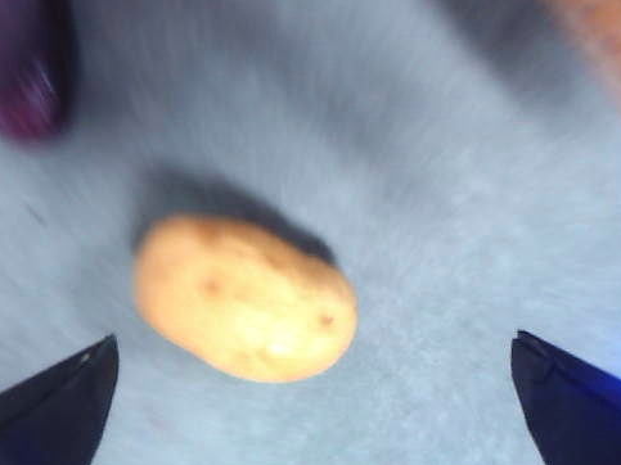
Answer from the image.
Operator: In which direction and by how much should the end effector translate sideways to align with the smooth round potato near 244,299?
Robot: Just about 2.7 centimetres left.
